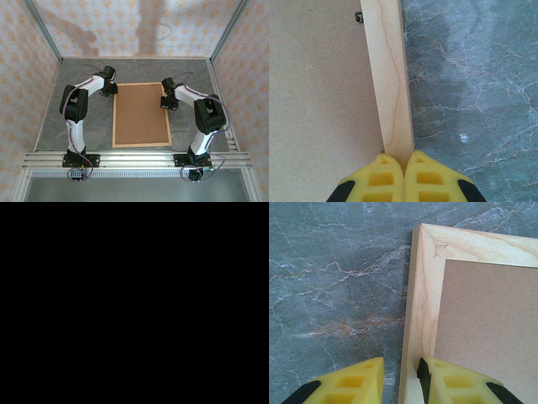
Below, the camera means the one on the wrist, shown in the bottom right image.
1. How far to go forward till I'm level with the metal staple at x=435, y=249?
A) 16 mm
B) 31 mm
A
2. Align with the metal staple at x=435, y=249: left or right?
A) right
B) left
A
